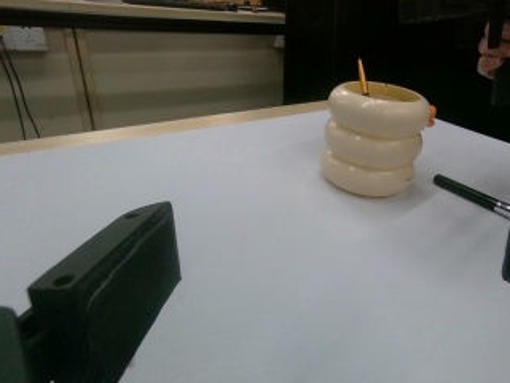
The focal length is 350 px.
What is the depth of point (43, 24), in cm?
86.7
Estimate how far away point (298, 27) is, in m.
1.39
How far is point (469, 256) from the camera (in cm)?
28.8
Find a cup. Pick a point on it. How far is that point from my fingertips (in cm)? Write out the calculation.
Where the fingertips would meet: pixel (334, 214), depth ≈ 11.4 cm
Cup: pixel (378, 122), depth ≈ 31.4 cm
Ahead = object depth − fingertip depth = 31.4 − 11.4 = 20.0 cm
Right of the fingertips ≈ 5.7 cm
Down from the fingertips ≈ -7.1 cm
Straight-line distance = √(ahead² + right² + down²) = √(20.0² + 5.7² + (-7.1)²) = 22.0 cm
